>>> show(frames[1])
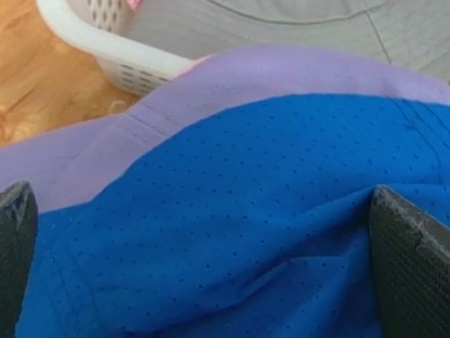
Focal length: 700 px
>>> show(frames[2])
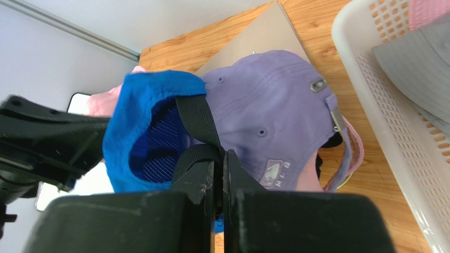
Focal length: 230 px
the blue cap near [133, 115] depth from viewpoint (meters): 0.159
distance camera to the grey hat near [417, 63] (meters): 0.279
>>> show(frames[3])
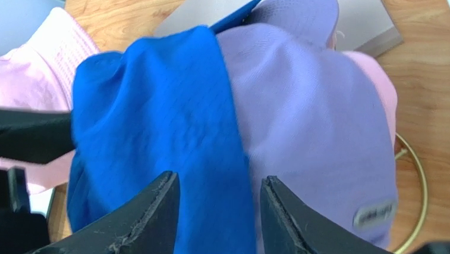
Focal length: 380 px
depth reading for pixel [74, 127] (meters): 0.181
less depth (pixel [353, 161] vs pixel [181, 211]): pixel [181, 211]
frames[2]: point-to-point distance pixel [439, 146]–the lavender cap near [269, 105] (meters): 0.258
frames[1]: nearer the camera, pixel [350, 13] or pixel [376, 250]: pixel [376, 250]
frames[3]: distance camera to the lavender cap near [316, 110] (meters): 0.178
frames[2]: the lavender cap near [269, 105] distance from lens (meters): 0.189
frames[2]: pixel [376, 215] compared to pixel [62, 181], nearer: pixel [376, 215]
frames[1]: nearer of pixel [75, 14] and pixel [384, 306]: pixel [384, 306]
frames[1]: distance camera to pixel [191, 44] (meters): 0.395
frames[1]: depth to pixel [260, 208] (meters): 0.141
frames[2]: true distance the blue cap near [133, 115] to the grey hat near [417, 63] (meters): 0.335
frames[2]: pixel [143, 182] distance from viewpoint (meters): 0.155
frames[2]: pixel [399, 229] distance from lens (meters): 0.299
